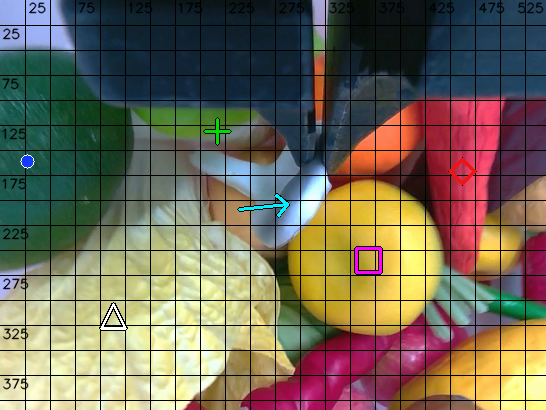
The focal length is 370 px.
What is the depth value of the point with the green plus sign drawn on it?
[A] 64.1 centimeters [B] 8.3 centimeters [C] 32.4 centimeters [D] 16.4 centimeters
[D]
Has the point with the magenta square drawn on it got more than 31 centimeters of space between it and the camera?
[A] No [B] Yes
[A]
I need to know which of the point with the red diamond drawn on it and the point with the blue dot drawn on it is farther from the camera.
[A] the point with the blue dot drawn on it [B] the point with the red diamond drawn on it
[B]
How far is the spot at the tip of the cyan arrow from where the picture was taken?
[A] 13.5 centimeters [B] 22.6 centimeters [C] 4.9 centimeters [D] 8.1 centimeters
[A]
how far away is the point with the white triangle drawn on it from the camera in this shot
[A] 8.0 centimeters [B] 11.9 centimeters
[B]
